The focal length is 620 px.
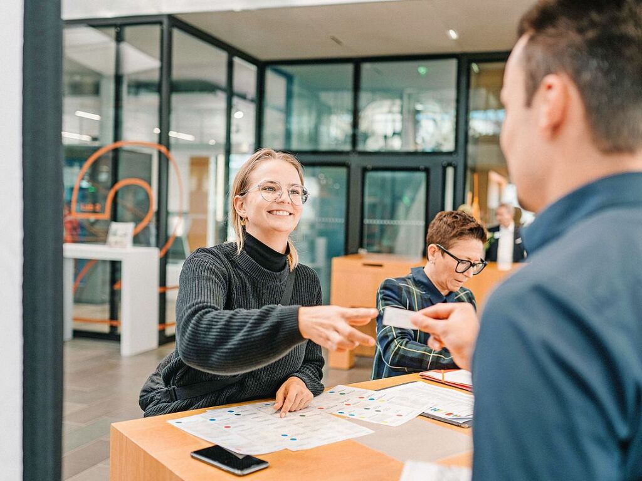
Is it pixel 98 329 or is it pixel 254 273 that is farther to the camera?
pixel 98 329

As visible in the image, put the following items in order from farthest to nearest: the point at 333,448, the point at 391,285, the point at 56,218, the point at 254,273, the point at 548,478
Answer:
the point at 391,285, the point at 254,273, the point at 333,448, the point at 56,218, the point at 548,478

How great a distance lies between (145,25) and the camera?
23.8ft

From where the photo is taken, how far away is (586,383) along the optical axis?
63 centimetres

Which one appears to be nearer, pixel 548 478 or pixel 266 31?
pixel 548 478

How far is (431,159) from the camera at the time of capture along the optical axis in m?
8.34

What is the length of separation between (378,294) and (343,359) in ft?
11.0

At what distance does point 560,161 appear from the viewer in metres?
0.81

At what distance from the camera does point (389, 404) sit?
2.02 metres

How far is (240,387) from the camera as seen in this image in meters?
1.98

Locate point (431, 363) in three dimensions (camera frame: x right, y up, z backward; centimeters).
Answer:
(44, -50, -251)

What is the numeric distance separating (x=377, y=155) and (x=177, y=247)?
3.04 meters

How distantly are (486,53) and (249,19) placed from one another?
3156 mm

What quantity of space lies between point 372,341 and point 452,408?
85 centimetres

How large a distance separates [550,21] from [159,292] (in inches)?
260

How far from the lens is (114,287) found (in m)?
7.02

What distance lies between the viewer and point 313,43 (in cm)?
816

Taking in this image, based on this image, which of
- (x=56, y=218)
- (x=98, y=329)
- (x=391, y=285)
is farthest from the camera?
(x=98, y=329)

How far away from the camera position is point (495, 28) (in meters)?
7.18

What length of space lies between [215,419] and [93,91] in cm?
636

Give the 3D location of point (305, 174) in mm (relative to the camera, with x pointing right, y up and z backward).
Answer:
(-215, 928, -8727)

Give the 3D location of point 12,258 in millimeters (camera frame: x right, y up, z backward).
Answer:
(-498, -30, -1006)

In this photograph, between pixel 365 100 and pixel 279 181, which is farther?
pixel 365 100
